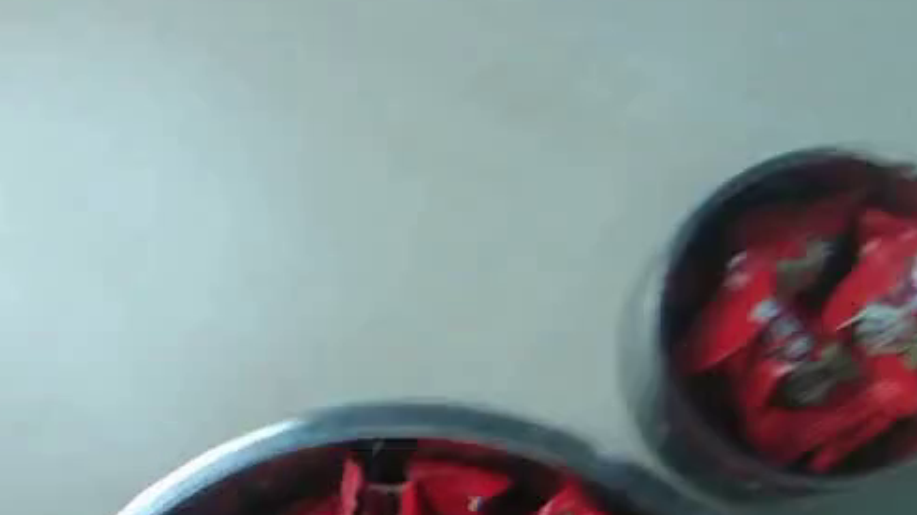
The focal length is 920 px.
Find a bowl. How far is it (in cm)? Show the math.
Position in the image: (689, 420)
Edges: (766, 162), (865, 478)
Apparent size = sqrt((865 - 766)^2 + (478 - 162)^2) = 331 px
Real size ≈ 6.5 cm
Distance from the camera = focal length * real size / apparent size = 920 * 6.5 / 331 = 18.1 cm
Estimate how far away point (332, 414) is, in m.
0.237
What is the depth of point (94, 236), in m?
0.295
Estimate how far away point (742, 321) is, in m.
0.193
